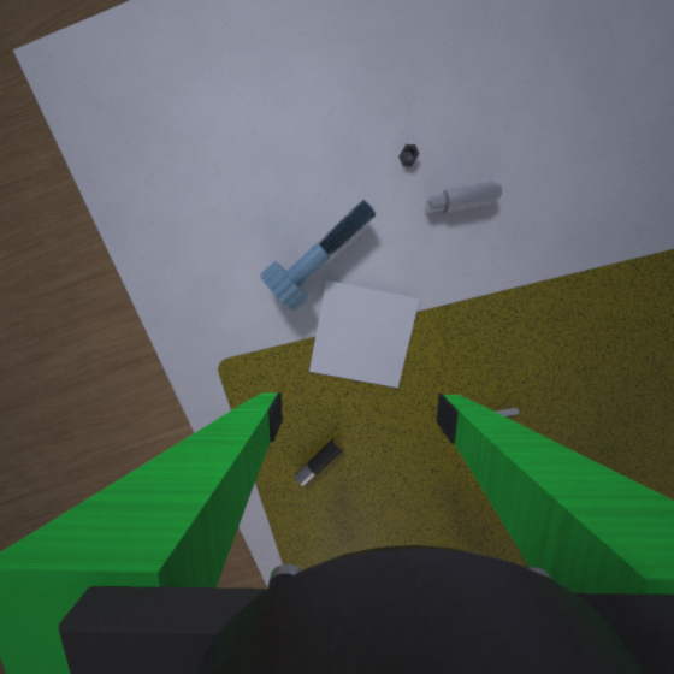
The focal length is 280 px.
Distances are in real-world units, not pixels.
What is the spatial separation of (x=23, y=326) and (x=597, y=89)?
1.366 m

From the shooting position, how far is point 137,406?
91.8 cm

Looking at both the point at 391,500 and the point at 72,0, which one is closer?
the point at 391,500

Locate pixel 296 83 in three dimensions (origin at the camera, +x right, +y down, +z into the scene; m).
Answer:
(-0.030, -0.191, 0.208)

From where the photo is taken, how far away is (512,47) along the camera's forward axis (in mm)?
205

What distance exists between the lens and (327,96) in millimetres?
209

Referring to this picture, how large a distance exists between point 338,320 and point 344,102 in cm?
16.7

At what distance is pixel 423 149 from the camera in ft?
0.710

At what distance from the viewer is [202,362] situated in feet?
0.804

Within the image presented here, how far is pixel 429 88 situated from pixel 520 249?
0.473ft

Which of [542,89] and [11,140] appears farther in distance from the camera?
[11,140]

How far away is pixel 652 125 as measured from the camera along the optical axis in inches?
8.46

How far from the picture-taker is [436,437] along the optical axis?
259 mm

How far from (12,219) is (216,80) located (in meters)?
1.069

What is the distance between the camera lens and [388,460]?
263 mm

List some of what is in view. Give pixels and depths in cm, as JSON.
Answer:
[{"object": "nut", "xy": [412, 151], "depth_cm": 21.3}, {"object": "tile", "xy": [362, 333], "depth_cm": 23.9}, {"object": "plug", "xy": [465, 197], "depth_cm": 20.7}, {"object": "bolt", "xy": [314, 258], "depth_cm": 20.4}, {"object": "battery", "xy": [319, 461], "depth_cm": 24.7}]

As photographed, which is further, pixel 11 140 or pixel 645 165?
pixel 11 140

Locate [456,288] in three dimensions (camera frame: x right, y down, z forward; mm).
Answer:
(102, -42, 235)
